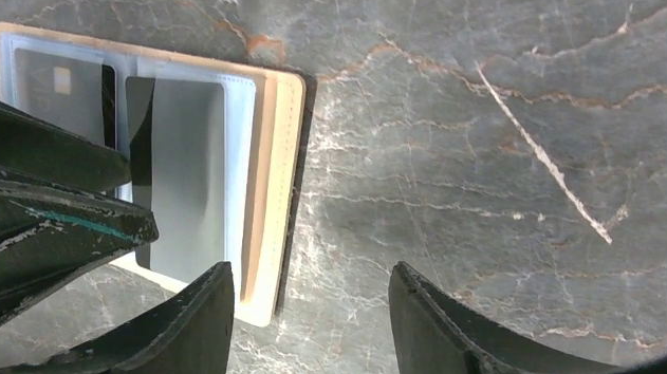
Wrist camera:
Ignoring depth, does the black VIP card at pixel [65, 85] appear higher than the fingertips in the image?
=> Yes
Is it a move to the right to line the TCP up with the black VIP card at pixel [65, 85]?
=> No
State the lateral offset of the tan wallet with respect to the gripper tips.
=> Left by 0.014 metres
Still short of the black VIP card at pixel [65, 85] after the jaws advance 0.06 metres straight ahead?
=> Yes
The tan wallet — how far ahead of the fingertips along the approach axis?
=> 0.048 metres
